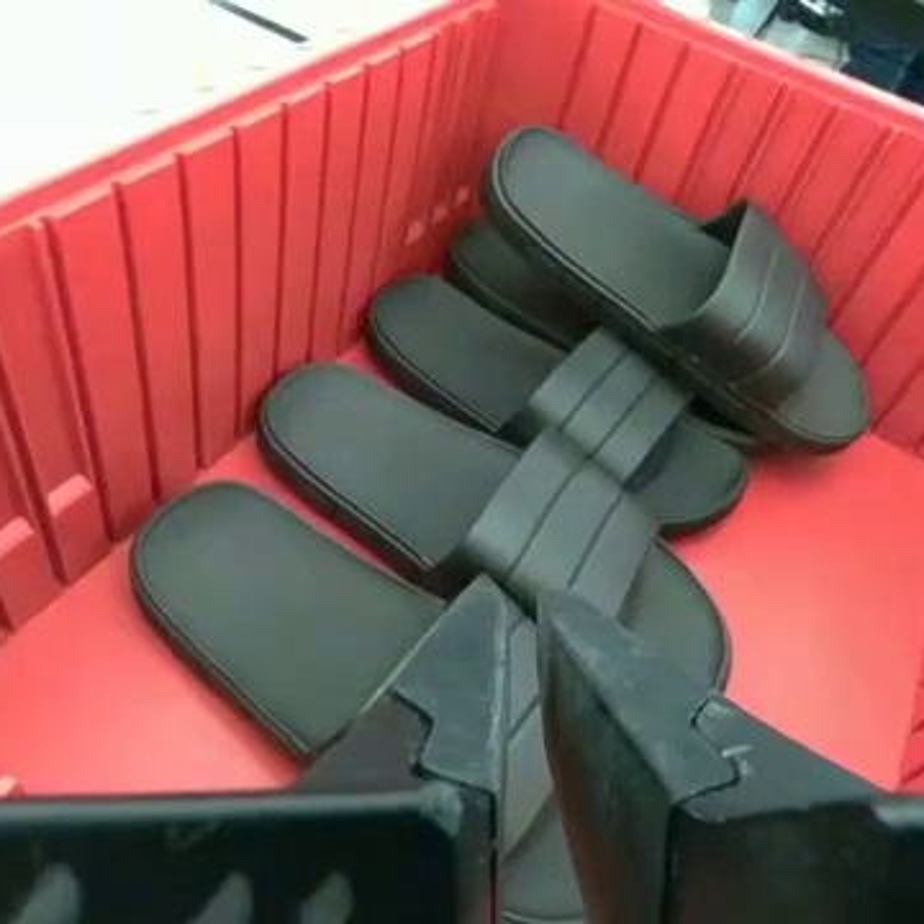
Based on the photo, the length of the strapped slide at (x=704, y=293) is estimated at 271 mm.
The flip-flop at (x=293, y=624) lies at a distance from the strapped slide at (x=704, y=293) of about 292 mm.
